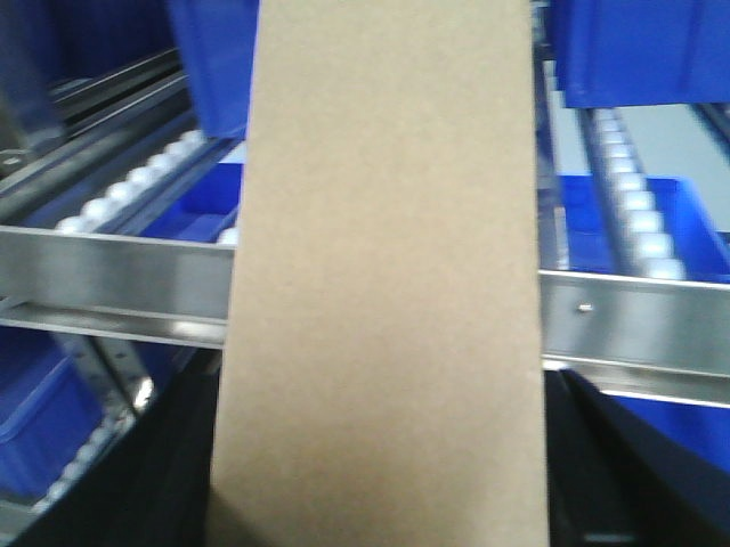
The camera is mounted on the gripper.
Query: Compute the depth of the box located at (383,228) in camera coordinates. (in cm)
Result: approximately 9.5 cm
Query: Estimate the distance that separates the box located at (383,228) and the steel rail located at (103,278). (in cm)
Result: approximately 45.4 cm
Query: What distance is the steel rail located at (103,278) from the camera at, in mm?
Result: approximately 487 mm
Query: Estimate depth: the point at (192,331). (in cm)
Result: approximately 49.3 cm
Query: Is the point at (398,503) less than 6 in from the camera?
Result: yes
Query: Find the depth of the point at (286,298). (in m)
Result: approximately 0.094 m
